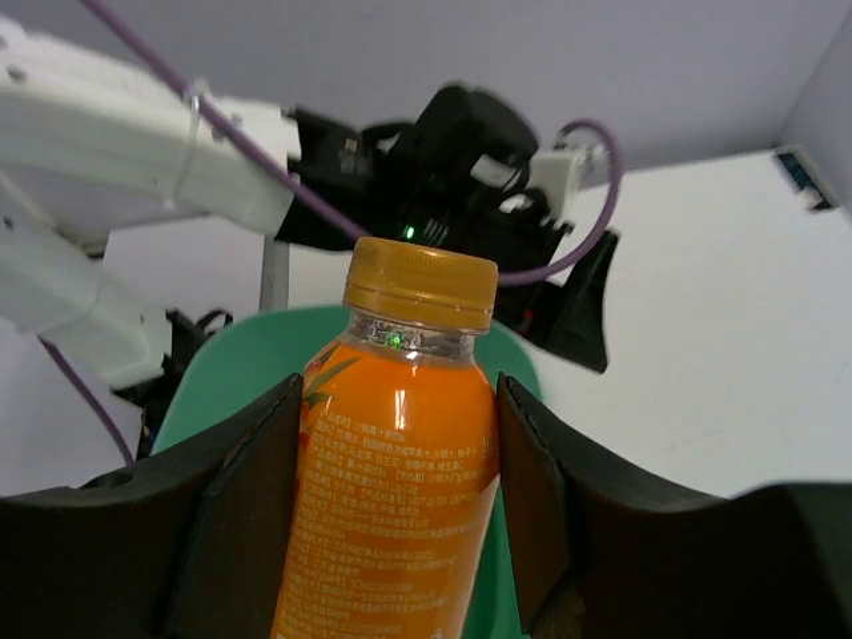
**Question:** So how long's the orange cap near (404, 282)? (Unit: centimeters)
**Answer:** 3.6 cm

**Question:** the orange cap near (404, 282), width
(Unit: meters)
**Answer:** 0.018 m

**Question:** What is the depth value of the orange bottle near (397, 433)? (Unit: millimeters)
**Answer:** 112 mm

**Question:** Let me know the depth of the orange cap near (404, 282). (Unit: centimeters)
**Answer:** 11.9 cm

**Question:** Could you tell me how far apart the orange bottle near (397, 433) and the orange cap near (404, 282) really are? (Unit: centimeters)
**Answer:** 3.4 cm

